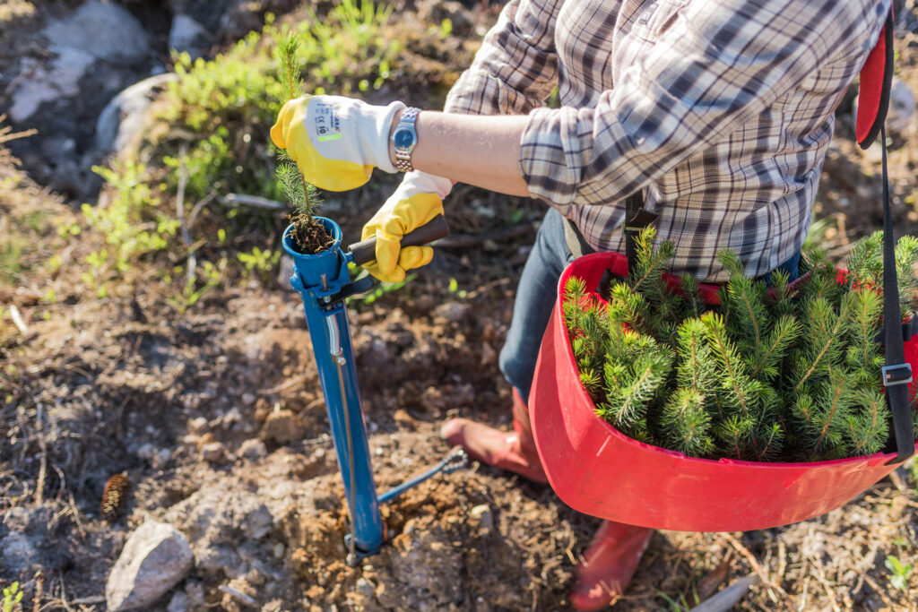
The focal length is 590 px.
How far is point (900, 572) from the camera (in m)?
1.78
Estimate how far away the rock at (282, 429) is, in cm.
210.4
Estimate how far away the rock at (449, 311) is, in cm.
247.1
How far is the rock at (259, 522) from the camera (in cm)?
183.1
